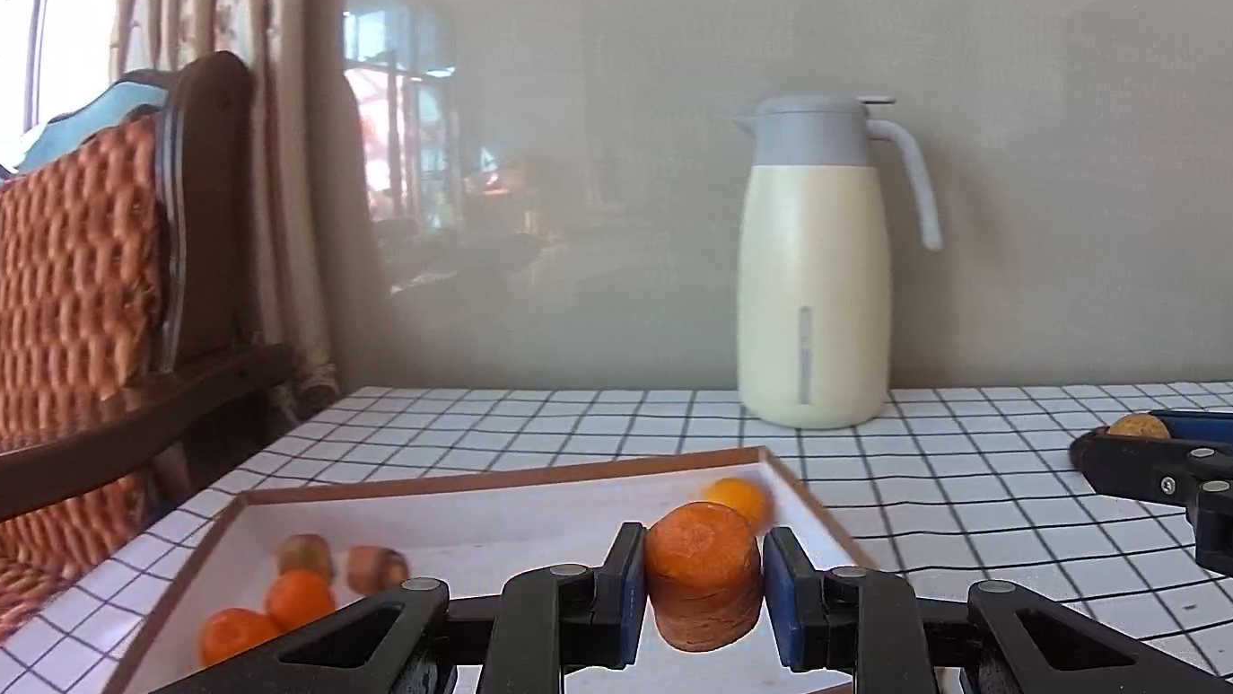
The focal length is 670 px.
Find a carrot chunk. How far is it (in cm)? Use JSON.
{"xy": [704, 583], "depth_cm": 13.0}
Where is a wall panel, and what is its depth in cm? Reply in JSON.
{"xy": [1113, 120], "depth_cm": 58.9}
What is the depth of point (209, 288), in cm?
56.8
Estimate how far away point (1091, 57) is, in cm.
57.3
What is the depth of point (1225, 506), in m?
0.113
